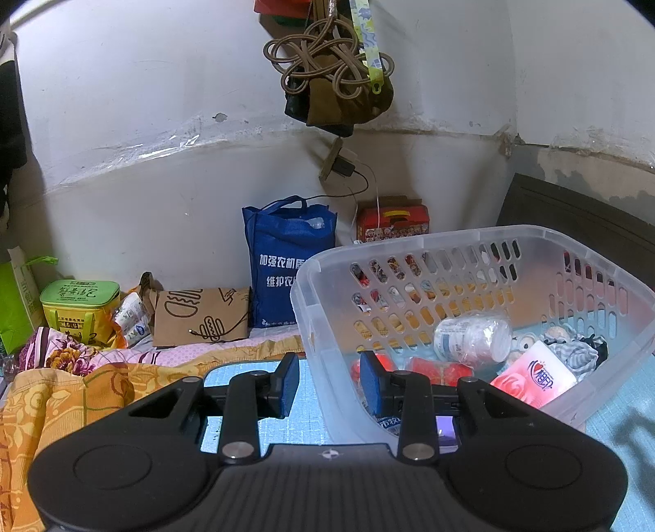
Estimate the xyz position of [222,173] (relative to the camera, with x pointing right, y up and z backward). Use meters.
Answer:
(-0.295, 0.329, -0.765)

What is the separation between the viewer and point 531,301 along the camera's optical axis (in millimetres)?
272

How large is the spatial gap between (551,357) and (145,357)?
800 millimetres

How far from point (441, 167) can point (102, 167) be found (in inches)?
43.12

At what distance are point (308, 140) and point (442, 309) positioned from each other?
0.72m

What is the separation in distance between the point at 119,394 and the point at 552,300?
2.472ft

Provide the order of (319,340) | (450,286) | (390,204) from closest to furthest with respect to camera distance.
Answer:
(319,340)
(450,286)
(390,204)

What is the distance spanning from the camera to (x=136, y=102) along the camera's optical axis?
587mm

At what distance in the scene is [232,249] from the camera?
874mm

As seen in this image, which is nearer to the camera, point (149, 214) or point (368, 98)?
point (368, 98)

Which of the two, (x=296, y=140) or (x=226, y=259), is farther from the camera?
(x=226, y=259)

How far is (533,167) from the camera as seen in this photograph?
96.3 centimetres

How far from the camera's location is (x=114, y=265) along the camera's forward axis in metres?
0.76

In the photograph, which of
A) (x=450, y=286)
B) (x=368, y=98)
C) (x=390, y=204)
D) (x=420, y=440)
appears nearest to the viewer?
(x=420, y=440)

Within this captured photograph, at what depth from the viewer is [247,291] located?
0.90m

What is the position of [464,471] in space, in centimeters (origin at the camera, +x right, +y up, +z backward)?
(2.9, -3.8, -5.2)

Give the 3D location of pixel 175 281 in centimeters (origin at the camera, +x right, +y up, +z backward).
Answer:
(-47.0, 3.4, -85.6)

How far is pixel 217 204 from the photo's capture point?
2.620 feet

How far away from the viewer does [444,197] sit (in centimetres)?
103.1

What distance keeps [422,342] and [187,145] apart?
30.58 inches

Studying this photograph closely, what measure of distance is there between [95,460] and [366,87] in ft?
2.36

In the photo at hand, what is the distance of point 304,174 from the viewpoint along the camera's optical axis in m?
0.85

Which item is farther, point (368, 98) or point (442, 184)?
point (442, 184)
